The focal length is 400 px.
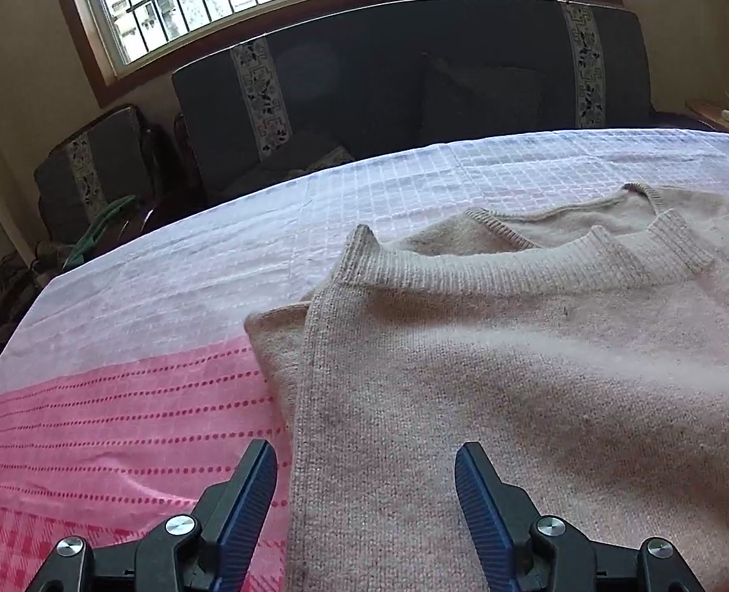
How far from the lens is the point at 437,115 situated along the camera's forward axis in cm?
99.6

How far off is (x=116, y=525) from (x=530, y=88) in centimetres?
122.3

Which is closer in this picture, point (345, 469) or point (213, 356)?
point (345, 469)

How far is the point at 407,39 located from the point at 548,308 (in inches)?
42.08

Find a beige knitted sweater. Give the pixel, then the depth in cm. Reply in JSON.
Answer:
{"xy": [553, 375], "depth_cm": 13.6}

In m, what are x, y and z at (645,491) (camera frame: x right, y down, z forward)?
(0.097, 0.063, 0.097)

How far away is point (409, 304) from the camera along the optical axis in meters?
0.187

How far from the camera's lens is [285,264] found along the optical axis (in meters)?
0.300

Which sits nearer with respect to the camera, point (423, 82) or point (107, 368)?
point (107, 368)

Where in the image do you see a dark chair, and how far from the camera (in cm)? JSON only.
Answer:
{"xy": [100, 169], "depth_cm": 110.6}

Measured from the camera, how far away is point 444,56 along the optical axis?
96.1 centimetres

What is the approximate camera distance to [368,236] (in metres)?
0.223

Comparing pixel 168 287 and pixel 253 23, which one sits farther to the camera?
pixel 253 23

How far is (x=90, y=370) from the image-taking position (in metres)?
0.263

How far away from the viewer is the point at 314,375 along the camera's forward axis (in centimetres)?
15.3

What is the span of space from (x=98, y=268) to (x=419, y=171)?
1.331 feet

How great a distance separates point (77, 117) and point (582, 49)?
176.2cm

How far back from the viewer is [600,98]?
3.175 ft

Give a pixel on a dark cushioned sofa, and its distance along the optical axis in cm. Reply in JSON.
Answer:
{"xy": [412, 79], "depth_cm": 100.2}

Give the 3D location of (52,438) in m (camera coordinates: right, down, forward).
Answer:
(-0.238, 0.098, 0.215)
